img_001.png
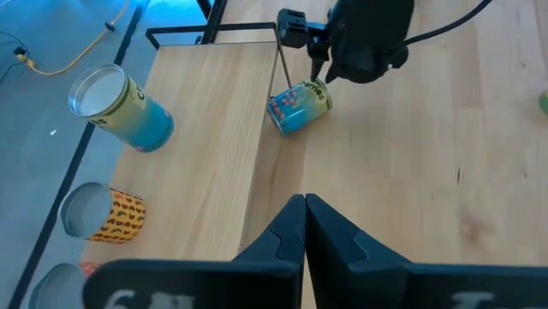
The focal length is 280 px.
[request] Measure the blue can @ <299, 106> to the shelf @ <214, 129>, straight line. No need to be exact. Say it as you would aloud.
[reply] Six inches.
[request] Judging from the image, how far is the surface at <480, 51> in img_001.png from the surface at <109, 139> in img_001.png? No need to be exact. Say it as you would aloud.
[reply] Seventy-four inches.
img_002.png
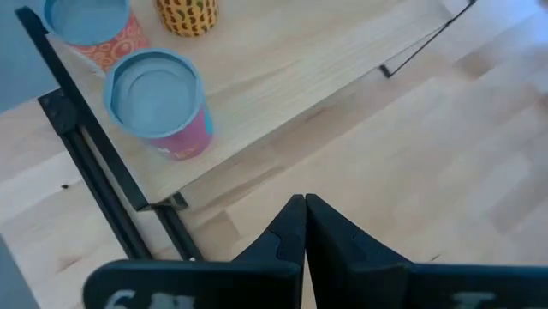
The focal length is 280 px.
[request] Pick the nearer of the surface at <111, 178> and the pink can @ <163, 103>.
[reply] The pink can @ <163, 103>.
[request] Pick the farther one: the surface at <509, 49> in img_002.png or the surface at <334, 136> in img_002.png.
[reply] The surface at <509, 49> in img_002.png.
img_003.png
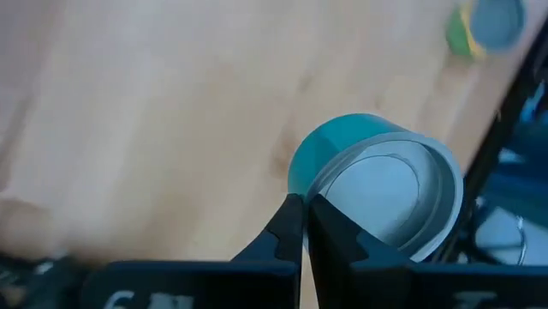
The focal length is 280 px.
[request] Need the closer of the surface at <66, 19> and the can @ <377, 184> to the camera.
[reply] The can @ <377, 184>.
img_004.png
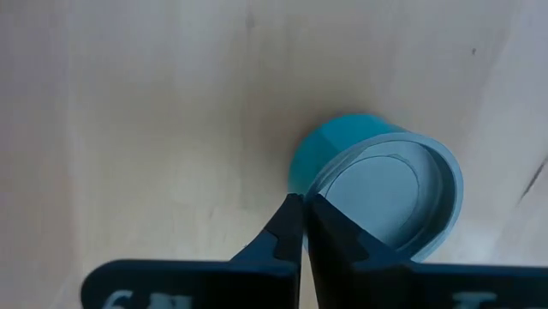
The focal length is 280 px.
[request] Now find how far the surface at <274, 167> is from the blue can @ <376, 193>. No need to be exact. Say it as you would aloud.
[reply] Two inches.
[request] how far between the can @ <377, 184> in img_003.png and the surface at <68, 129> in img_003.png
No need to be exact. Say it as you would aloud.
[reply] Twelve inches.
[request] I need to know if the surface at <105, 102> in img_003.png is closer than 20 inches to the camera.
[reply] Yes.
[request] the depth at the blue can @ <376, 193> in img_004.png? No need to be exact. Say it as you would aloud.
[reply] Five inches.
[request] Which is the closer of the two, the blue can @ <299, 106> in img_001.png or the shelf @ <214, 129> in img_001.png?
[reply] The shelf.
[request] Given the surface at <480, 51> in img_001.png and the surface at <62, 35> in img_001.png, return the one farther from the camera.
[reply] The surface at <62, 35> in img_001.png.
